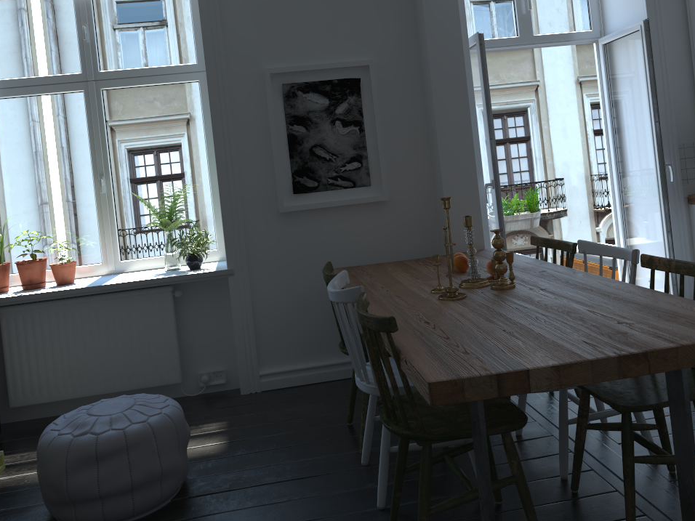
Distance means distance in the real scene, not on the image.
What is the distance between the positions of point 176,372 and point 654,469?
2629 mm

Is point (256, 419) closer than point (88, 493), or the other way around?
point (88, 493)

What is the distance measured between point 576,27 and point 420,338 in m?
25.0

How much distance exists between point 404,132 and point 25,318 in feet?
8.34

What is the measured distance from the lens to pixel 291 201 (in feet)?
13.0

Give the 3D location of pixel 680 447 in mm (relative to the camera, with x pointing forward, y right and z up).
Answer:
(1918, 952, -527)

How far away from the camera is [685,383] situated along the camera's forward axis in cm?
185

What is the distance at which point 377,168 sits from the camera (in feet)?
13.1

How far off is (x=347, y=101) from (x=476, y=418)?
258 centimetres

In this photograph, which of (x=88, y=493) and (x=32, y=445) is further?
(x=32, y=445)

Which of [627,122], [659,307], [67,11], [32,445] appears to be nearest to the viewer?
[659,307]

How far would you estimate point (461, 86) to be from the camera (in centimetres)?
381

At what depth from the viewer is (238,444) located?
3281 millimetres

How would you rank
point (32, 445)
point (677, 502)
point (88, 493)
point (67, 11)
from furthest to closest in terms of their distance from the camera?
point (67, 11), point (32, 445), point (88, 493), point (677, 502)

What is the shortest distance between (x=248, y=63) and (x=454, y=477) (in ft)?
8.42

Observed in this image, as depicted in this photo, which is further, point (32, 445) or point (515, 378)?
point (32, 445)

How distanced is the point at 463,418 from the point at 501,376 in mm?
497

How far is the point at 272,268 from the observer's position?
398 centimetres

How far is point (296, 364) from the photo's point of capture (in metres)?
4.07

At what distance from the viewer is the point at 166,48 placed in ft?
13.8

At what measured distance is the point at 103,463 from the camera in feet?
8.43

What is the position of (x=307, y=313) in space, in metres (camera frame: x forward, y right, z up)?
(4.05, -0.25, -0.32)

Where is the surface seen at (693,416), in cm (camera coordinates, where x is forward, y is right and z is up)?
(302, 157, -70)
